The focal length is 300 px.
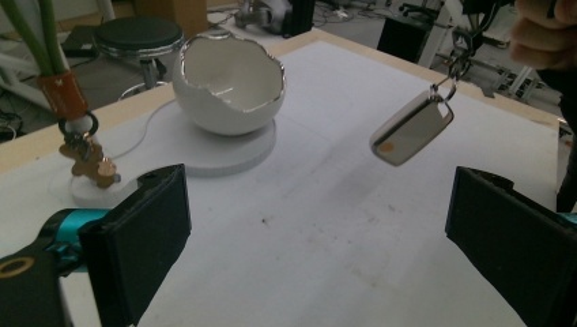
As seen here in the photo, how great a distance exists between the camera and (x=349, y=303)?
0.820 ft

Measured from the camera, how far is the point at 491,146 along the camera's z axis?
1.485 ft

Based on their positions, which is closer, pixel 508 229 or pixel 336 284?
pixel 508 229

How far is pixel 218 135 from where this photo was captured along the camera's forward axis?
1.230ft

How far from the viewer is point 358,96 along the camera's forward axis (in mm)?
525

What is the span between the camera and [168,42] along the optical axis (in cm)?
108.9

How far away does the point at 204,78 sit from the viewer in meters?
0.38

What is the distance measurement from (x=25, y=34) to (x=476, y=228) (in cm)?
26.7

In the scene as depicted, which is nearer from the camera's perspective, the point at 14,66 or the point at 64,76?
the point at 64,76

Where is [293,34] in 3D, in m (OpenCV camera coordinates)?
(0.023, -0.653, 1.496)

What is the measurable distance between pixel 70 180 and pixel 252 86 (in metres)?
0.24

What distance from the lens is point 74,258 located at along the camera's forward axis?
0.212ft

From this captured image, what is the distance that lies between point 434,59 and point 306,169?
1982mm

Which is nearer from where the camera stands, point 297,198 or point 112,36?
point 297,198

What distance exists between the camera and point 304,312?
0.24 metres

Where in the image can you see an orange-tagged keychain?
[82, 146]

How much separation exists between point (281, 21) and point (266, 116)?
2.21 meters

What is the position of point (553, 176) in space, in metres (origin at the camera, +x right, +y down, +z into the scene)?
(0.373, 0.018, 0.414)
